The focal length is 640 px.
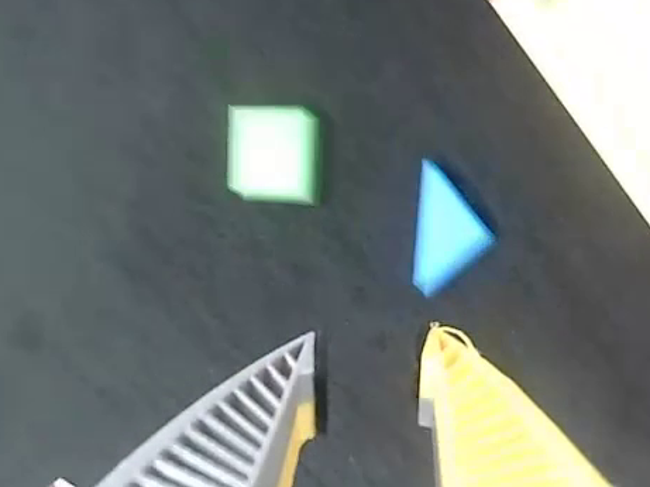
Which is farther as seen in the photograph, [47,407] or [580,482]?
[47,407]

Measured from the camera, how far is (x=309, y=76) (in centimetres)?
27.6

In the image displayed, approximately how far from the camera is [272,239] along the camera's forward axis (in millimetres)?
285

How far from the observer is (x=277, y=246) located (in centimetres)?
28.4

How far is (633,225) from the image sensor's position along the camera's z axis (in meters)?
0.22

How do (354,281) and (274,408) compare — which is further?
(354,281)

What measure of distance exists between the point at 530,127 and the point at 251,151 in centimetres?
11.7

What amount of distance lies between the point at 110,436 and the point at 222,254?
115 millimetres

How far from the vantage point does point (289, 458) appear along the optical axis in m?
0.10

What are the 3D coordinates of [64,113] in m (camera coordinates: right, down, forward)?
(-0.137, -0.068, 0.345)

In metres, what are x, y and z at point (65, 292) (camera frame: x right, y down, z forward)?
(-0.137, 0.026, 0.345)

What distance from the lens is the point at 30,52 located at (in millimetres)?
355

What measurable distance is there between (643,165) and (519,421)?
14.7cm

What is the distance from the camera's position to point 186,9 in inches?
12.06

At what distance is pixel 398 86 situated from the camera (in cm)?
25.7

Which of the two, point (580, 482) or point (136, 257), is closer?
point (580, 482)

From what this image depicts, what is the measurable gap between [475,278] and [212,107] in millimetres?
146

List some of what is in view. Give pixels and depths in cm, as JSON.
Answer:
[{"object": "green square", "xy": [272, 153], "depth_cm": 27.4}, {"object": "small blue triangle", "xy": [446, 229], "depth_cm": 24.0}]
